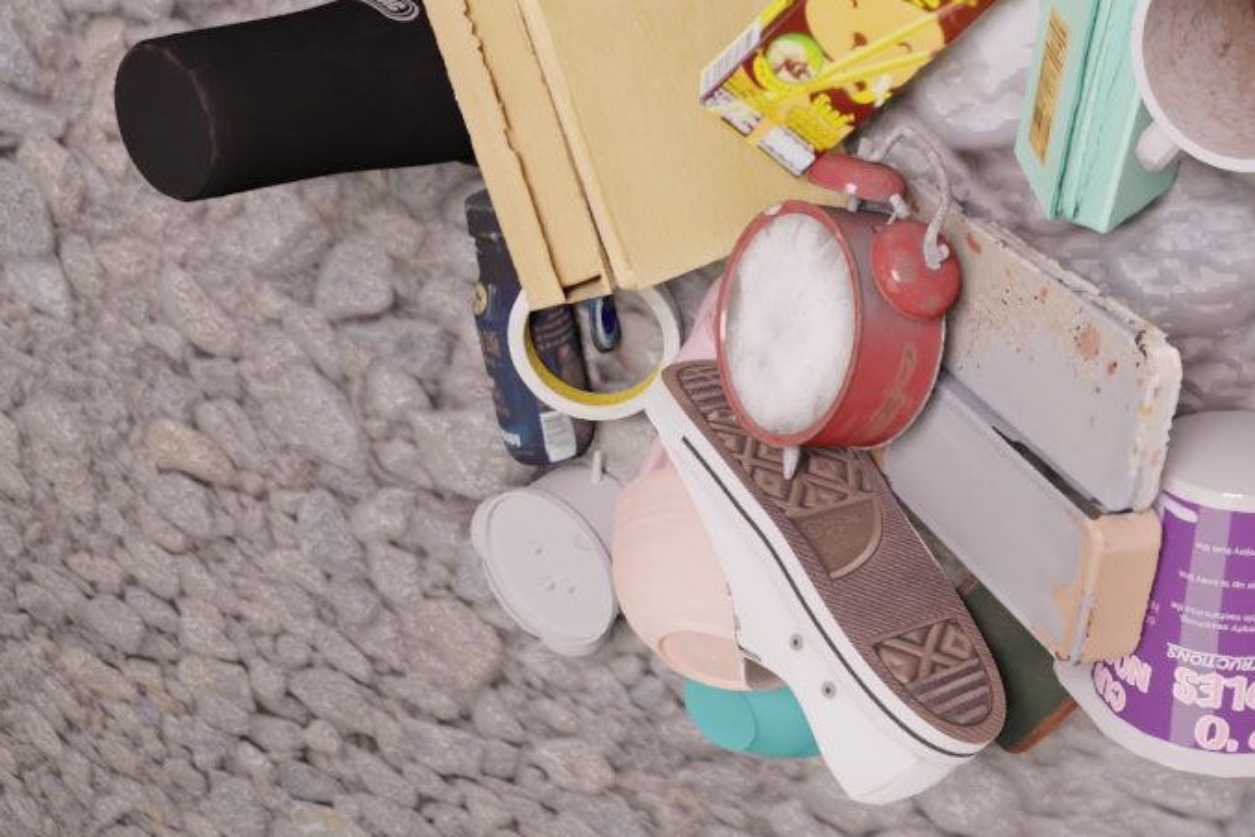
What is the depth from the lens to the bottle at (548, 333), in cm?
97.3
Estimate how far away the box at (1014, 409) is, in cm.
74.7
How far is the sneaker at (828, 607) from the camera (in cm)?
81.4
